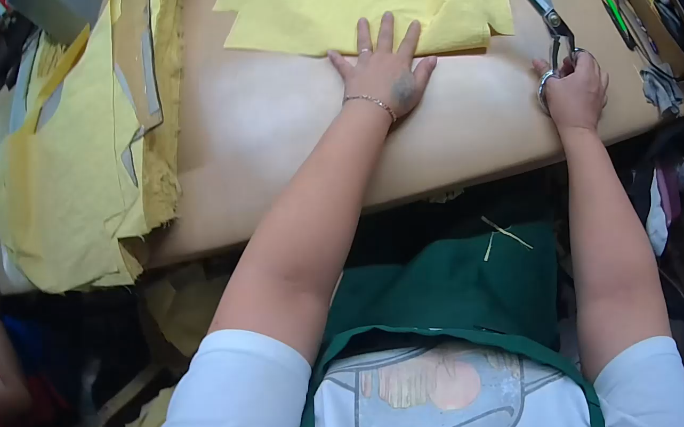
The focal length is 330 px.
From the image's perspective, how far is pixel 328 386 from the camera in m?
0.20

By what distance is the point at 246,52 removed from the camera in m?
0.40

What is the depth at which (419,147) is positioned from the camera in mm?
354

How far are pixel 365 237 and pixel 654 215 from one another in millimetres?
649

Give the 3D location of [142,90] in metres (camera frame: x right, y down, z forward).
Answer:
(-0.258, -0.143, 0.336)

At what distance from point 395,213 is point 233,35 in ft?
1.85

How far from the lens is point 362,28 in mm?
359

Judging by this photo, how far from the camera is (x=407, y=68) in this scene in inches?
12.98

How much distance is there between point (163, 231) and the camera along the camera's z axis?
0.39 metres

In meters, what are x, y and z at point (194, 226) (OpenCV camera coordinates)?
(-0.189, 0.020, 0.389)

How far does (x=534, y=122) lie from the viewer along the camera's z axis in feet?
1.09

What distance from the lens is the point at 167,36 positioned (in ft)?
1.25

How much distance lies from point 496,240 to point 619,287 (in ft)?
0.74

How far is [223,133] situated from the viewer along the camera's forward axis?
39.6 cm

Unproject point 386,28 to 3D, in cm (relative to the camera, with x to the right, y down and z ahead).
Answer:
(4.9, -22.5, 35.2)
